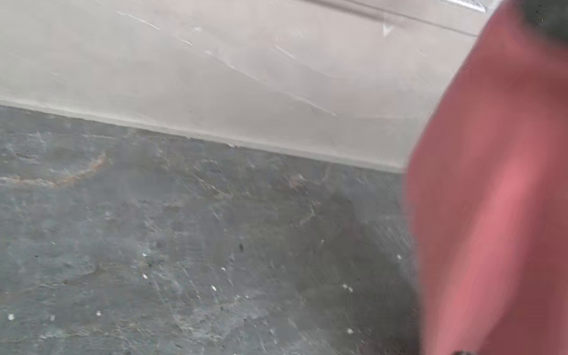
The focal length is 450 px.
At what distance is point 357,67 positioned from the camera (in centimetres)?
65.2

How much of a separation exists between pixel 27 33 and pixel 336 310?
1.543 ft

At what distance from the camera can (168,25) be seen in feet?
1.769

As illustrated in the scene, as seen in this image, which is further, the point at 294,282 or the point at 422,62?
the point at 422,62

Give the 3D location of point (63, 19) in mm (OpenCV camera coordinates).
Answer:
(-266, -178, 499)

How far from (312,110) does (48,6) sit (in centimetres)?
38.6

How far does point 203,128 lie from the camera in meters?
0.658

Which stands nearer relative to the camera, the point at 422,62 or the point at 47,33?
the point at 47,33

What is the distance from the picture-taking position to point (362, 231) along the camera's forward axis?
633mm

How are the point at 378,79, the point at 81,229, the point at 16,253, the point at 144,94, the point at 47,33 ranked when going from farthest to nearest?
the point at 378,79 → the point at 144,94 → the point at 47,33 → the point at 81,229 → the point at 16,253

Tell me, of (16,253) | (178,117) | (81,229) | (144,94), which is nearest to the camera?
(16,253)

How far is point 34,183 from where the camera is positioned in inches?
18.28

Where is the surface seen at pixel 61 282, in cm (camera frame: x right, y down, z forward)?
(-20.9, 9.1, 40.8)

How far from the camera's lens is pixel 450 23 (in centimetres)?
64.2

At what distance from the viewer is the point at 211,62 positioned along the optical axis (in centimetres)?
58.9

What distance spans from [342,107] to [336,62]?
0.076 meters

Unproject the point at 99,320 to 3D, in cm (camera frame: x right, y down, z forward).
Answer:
(-16.7, 11.9, 40.1)

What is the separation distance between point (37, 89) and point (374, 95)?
47.9 cm

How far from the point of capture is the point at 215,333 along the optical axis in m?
0.443

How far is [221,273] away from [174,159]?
0.166 meters

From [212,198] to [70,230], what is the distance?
17.4cm

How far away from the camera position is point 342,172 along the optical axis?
0.709 meters
